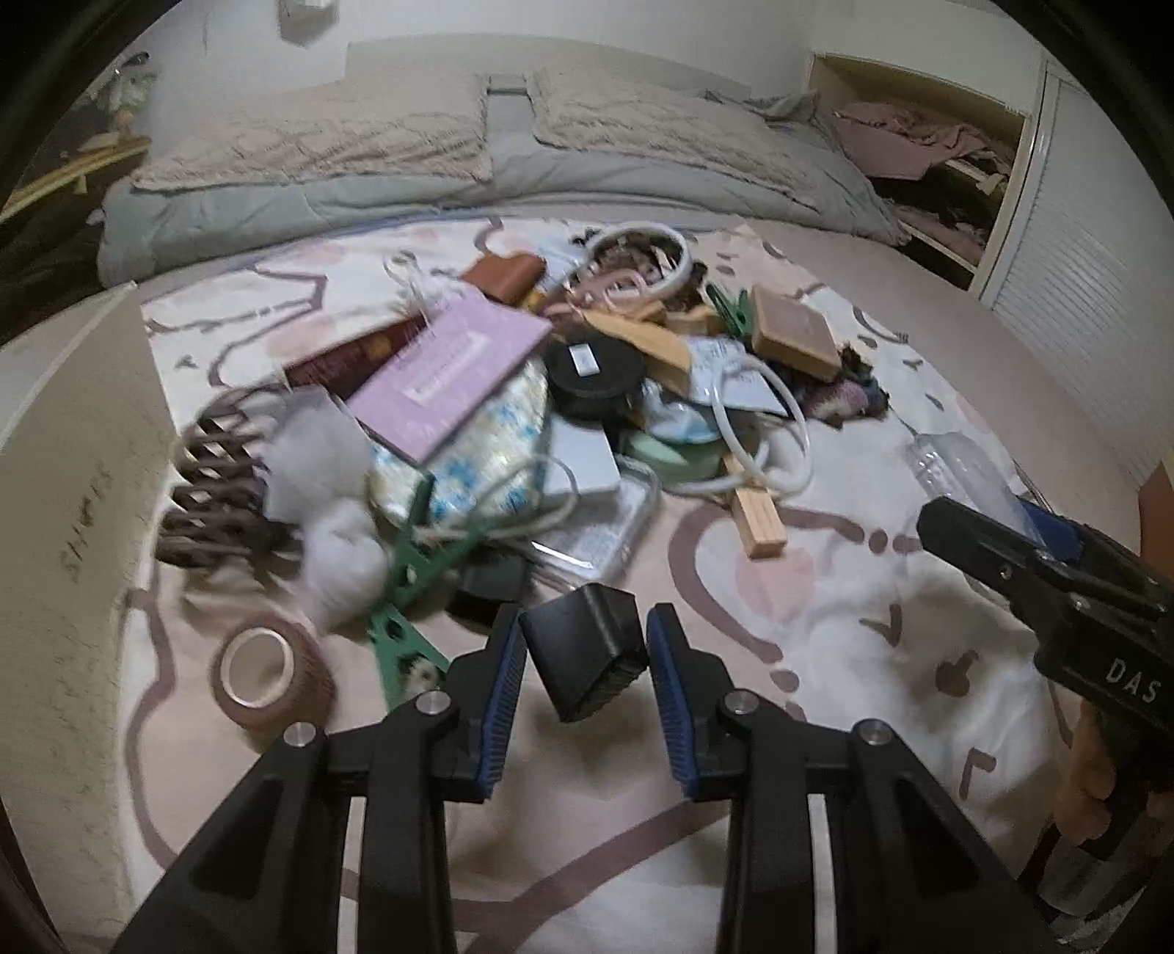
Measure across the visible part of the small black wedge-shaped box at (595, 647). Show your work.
True size ≈ 2.8 cm
Edge pixels: (538, 671), (642, 628)
Apparent size = √((642 − 538)² + (671 − 628)²) = 113 px
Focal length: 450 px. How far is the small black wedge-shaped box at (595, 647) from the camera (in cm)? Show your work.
Distance from the camera = focal length × true size ÷ apparent size = 450 × 2.8 ÷ 113 = 11.2 cm
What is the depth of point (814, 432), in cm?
26.5
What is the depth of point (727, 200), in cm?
74.8
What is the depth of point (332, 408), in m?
0.149
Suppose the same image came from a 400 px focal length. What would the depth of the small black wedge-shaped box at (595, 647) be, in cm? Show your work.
Distance from the camera = focal length × true size ÷ apparent size = 400 × 2.8 ÷ 113 = 9.9 cm
